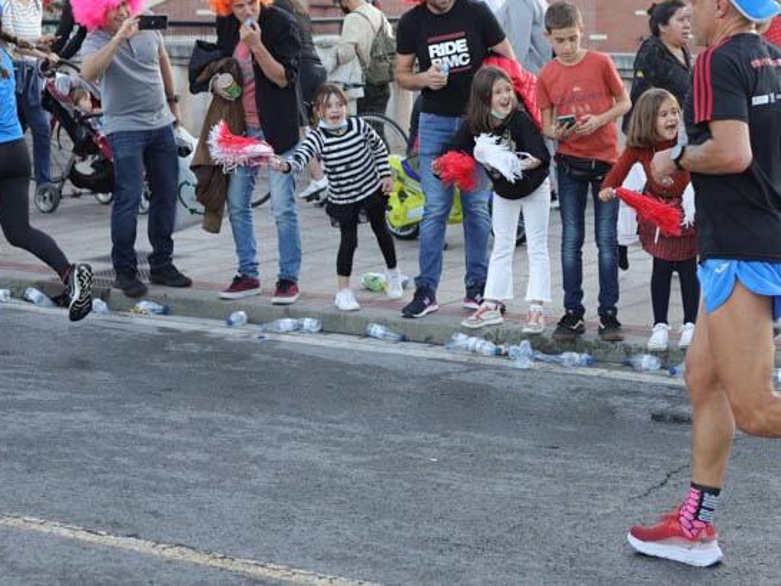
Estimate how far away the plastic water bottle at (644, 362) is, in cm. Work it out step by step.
Edges: (625, 362), (662, 362)
True size: about 20.1 cm
Size in the image = 662 - 625 = 37 px
Focal length: about 1650 px
Depth = focal length * true size / size in the image = 1650 * 20.1 / 37 = 896.4 cm
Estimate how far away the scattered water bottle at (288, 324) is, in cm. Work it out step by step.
Edges: (262, 325), (321, 326)
True size: about 35.8 cm
Size in the image = sqrt((321 - 262)^2 + (326 - 325)^2) = 59 px
Depth = focal length * true size / size in the image = 1650 * 35.8 / 59 = 1001.2 cm
